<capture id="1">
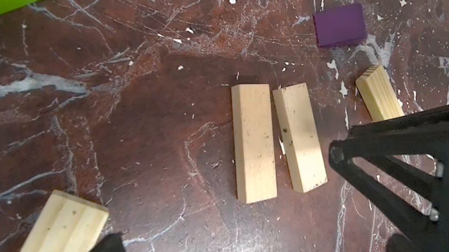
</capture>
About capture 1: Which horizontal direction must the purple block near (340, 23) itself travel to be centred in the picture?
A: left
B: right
A

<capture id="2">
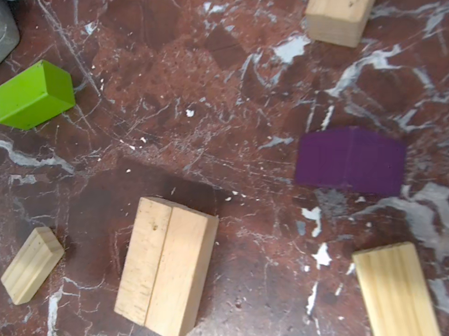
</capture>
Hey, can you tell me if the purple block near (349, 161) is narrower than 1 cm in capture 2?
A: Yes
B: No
B

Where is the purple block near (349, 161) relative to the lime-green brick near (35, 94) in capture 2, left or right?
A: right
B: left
A

